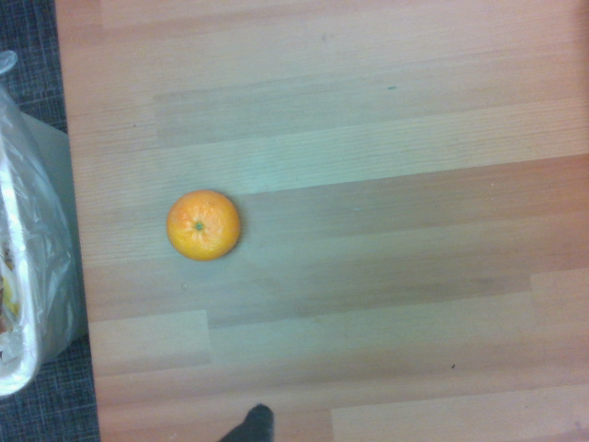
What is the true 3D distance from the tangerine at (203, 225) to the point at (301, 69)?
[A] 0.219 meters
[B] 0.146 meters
B
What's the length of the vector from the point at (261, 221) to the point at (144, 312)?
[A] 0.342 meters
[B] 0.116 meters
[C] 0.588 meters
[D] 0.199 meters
B
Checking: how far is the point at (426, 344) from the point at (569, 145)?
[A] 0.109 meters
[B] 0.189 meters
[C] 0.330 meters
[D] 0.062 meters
B
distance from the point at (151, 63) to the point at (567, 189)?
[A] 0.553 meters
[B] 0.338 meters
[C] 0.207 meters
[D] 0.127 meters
B
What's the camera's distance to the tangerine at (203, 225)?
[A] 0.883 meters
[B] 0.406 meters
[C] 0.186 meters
B
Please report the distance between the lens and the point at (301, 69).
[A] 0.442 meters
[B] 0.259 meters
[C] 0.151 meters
A
